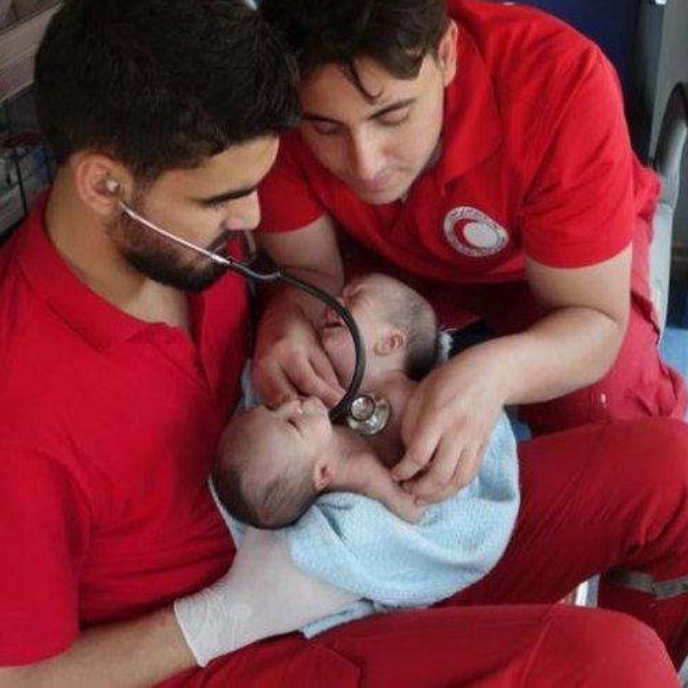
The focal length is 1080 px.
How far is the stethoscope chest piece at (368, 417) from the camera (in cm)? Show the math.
Opposite edges: (347, 415), (391, 415)
True size ~ 5.6 cm
Size in pixels = 391 - 347 = 44 px
Depth = focal length * true size / size in pixels = 1080 * 5.6 / 44 = 137.5 cm
